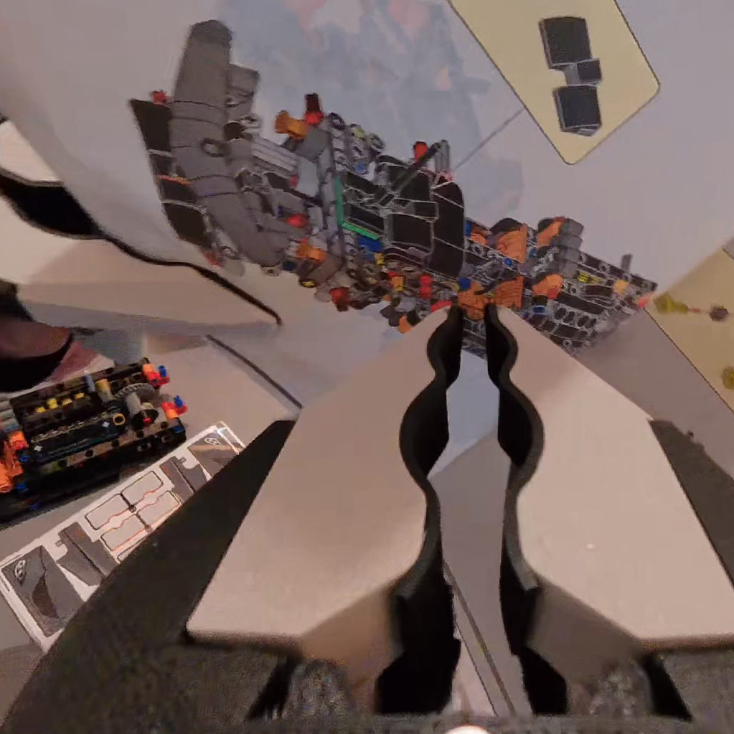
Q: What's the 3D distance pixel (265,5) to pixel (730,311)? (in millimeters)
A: approximately 172mm
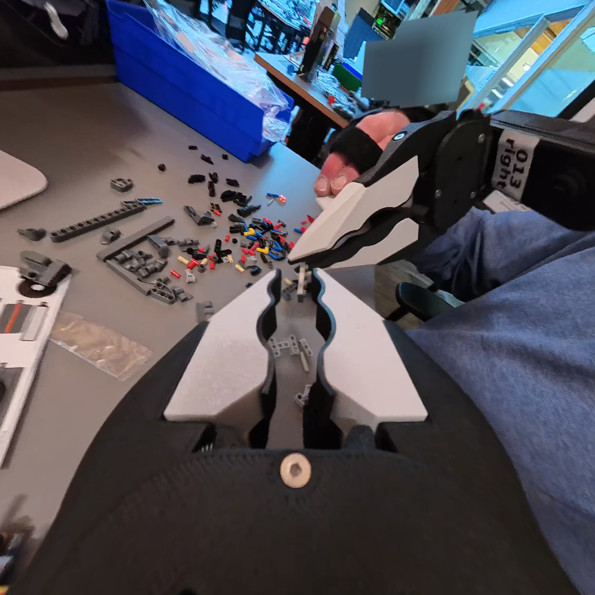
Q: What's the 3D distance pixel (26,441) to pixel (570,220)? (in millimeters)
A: approximately 345mm
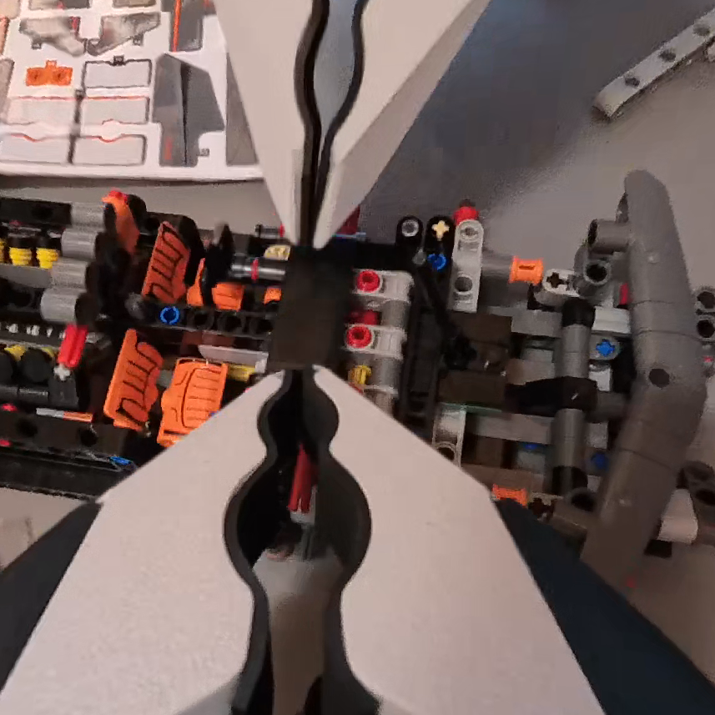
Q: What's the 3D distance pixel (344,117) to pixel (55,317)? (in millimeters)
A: approximately 75mm
